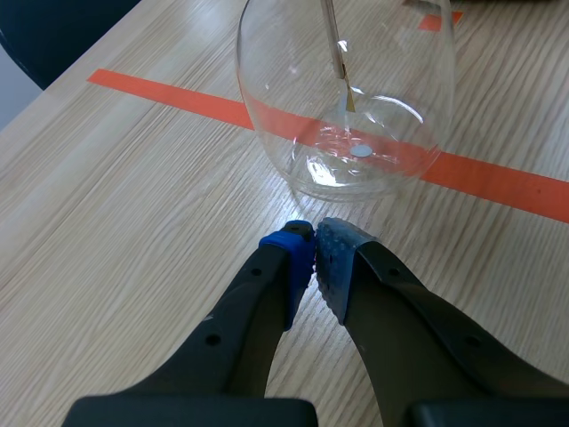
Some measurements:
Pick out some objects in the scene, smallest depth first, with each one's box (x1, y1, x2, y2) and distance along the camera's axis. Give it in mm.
orange tape strip: [88, 69, 569, 223], 151 mm
orange tape strip: [418, 12, 463, 31], 231 mm
clear glass cup: [236, 0, 454, 201], 245 mm
black chair: [0, 0, 140, 89], 420 mm

